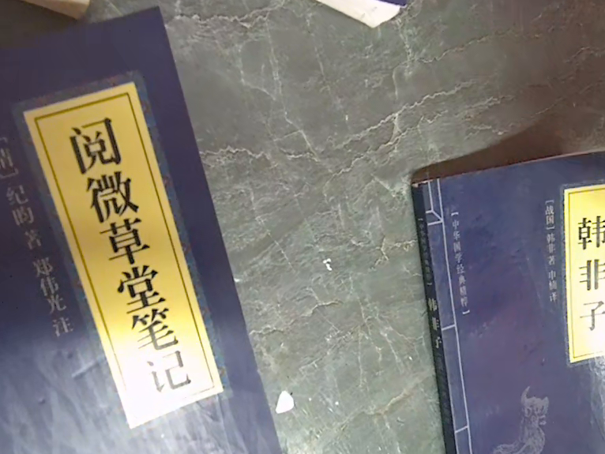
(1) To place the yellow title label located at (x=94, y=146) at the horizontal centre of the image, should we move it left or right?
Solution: Right.
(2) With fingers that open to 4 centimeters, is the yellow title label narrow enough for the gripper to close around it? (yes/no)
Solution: Yes.
